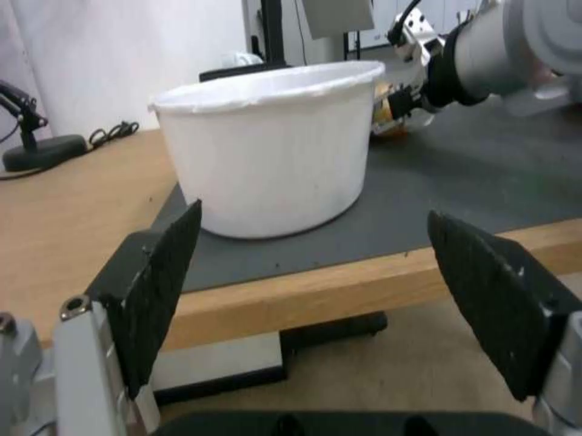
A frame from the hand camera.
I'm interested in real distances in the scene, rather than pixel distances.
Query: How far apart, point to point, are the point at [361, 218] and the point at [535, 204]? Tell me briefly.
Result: roughly 15.1 centimetres
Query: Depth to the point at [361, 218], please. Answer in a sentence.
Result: It's roughly 27.6 centimetres from the lens.
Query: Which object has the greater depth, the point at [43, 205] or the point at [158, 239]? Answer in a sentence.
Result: The point at [43, 205], it's more distant.
